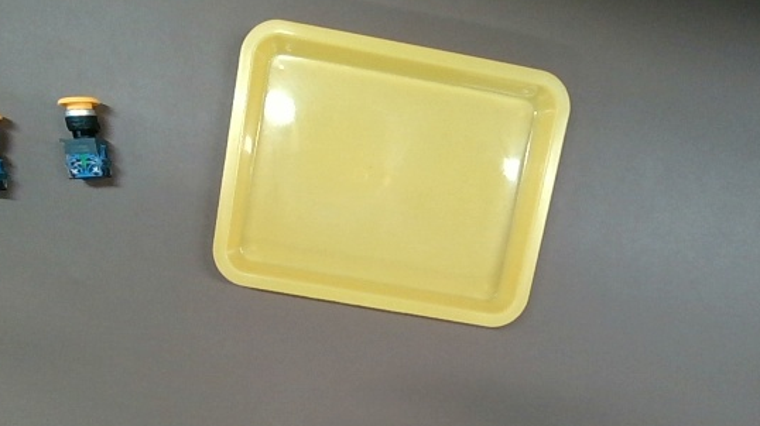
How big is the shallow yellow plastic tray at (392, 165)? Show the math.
True size ~ 33.3 cm
Edges: (228, 147), (548, 202)
Size in the image = sqrt((548 - 228)**2 + (202 - 147)**2) = 325 px
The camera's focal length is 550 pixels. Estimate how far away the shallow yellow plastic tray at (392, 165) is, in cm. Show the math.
Distance = focal length * true size / size in the image = 550 * 33.3 / 325 = 56.4 cm
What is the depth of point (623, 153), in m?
0.580
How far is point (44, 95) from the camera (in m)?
0.559
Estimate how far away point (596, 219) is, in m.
0.589
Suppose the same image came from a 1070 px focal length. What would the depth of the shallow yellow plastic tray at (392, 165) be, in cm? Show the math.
Distance = focal length * true size / size in the image = 1070 * 33.3 / 325 = 109.6 cm
